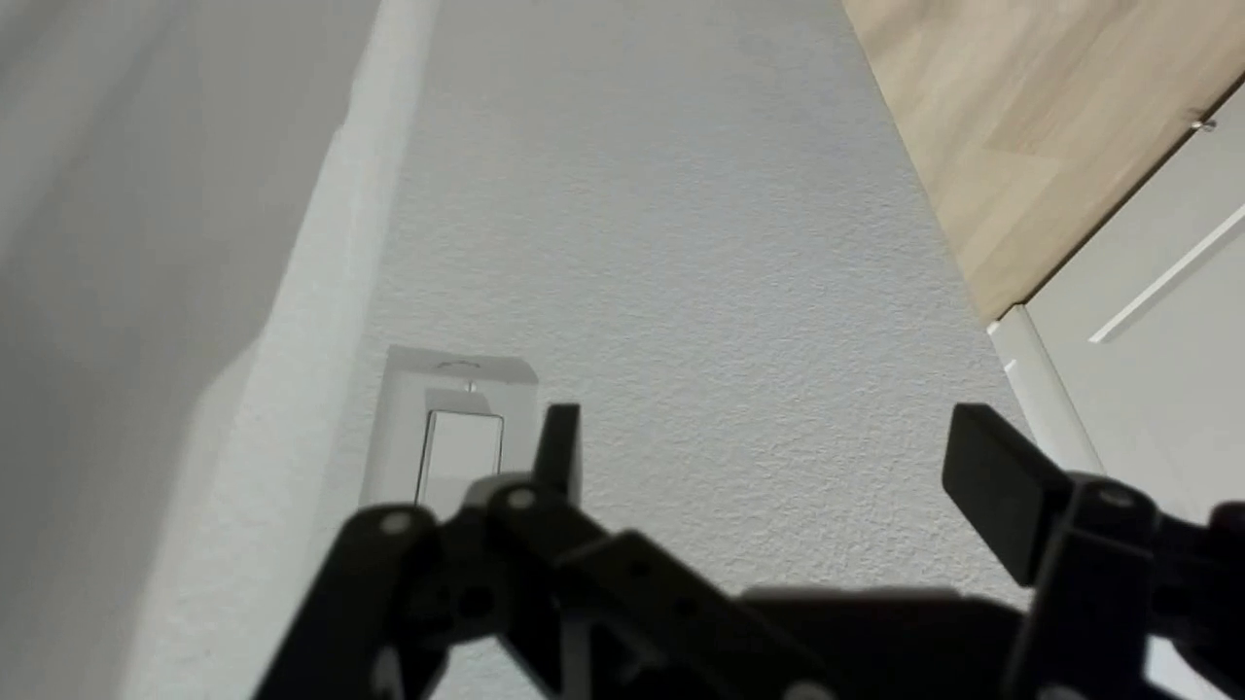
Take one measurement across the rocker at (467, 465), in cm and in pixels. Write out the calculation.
Physical size ≈ 3.3 cm
Edge pixels: (421, 460), (499, 469)
Size in pixels = √((499 − 421)² + (469 − 460)²) = 79 px
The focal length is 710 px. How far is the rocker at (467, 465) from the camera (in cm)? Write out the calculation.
Distance from the camera = focal length × physical size ÷ size in pixels = 710 × 3.3 ÷ 79 = 29.7 cm
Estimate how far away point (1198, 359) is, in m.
1.471
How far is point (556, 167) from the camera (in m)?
0.449
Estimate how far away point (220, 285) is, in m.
0.330
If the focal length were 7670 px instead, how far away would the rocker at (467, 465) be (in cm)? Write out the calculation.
Distance from the camera = focal length × physical size ÷ size in pixels = 7670 × 3.3 ÷ 79 = 320.4 cm
